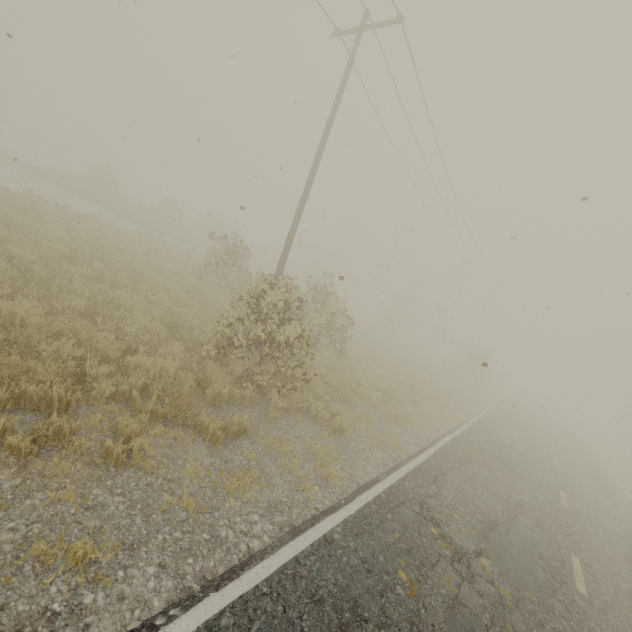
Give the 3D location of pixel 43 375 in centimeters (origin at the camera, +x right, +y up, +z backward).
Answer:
(-412, -90, -479)

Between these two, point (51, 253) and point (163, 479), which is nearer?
point (163, 479)

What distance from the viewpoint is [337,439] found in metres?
7.67

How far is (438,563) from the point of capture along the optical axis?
5.05 meters

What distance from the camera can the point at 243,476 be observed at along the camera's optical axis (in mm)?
4910

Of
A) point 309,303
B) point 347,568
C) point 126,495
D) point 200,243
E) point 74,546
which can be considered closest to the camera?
point 74,546

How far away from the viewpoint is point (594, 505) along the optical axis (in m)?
11.7

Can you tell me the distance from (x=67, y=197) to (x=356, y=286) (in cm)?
3439

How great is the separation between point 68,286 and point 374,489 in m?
9.01

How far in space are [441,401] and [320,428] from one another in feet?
34.8

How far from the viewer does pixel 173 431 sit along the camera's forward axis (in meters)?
5.32

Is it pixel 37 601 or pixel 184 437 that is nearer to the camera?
pixel 37 601

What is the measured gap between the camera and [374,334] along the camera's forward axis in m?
25.3

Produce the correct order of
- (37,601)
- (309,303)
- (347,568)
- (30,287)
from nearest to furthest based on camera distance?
(37,601) → (347,568) → (30,287) → (309,303)

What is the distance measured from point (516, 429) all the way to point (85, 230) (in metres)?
24.4

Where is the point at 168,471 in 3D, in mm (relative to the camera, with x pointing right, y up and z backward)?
(-2115, -2228, -4527)

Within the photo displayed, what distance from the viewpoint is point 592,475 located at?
1628 centimetres

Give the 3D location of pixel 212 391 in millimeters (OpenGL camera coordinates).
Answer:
(-2129, -1559, -6520)

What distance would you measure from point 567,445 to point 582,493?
1052 centimetres

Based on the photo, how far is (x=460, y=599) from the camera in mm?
4551

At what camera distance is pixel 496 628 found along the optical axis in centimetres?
436

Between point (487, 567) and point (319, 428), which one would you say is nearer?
point (487, 567)
